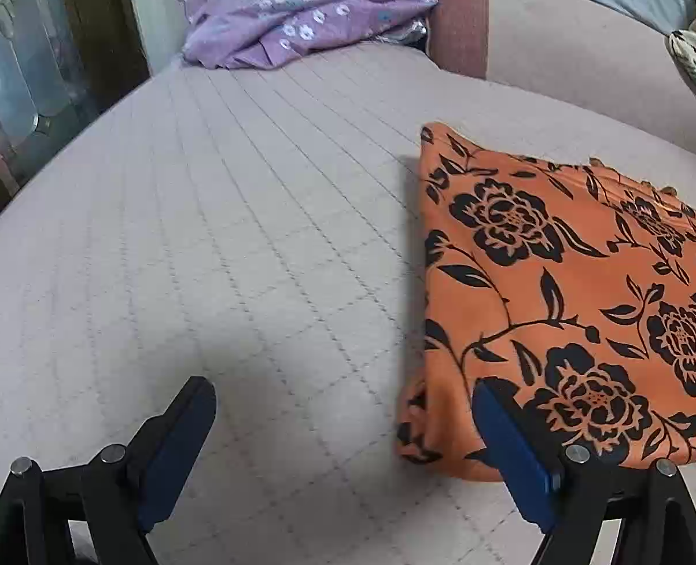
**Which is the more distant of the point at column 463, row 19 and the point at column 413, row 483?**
point at column 463, row 19

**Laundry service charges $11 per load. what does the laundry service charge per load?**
It charges $11 per load.

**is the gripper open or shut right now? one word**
open

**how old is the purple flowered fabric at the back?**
Can't tell its age from the photo.

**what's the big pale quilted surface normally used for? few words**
sleeping or resting on

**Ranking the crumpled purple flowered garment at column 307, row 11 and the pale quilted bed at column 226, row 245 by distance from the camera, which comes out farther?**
crumpled purple flowered garment

